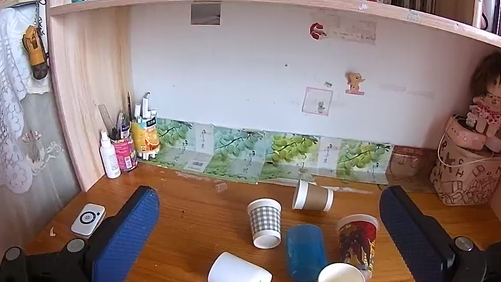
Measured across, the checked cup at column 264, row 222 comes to 6.1 centimetres.
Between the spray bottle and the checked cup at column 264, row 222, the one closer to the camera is the checked cup.
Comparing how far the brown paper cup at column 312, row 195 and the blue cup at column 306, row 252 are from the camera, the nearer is the blue cup.
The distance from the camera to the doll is 50.6 centimetres.
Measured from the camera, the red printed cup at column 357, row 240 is 42.6 centimetres away.
